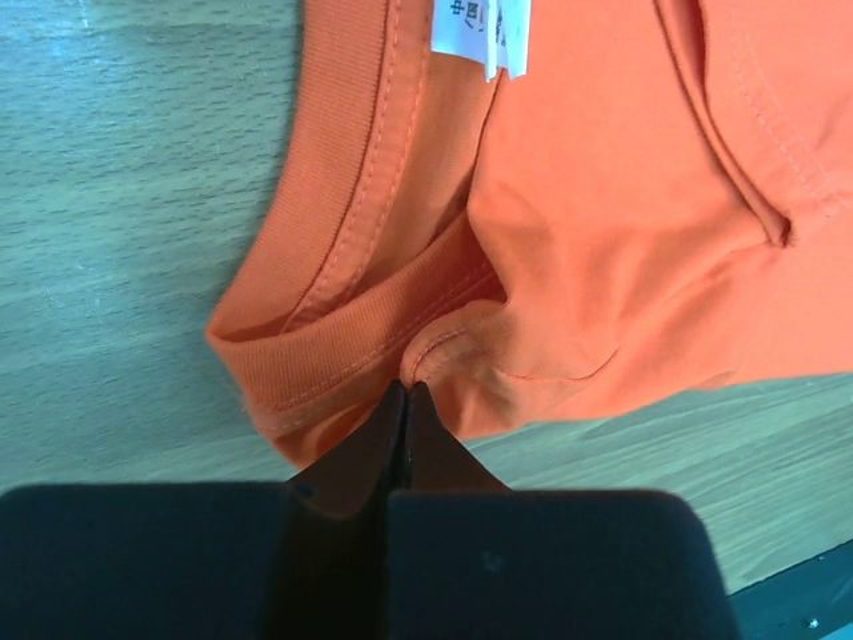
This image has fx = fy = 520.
Without touching the camera, which way should the orange cloth at (600, 234) be moved sideways so that it's centred horizontally in the frame? Answer: left
Considering only the vertical axis of the image, is the white tag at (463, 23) down or up from the orange cloth at (600, 234)? Answer: up
To widen the gripper's gap from the white tag, is a move to the left or to the right needed? Answer: left
If we drive the gripper forward 5.8 cm, do the fingertips stop short of the point where they'd be even with the orange cloth at (600, 234)? Answer: no
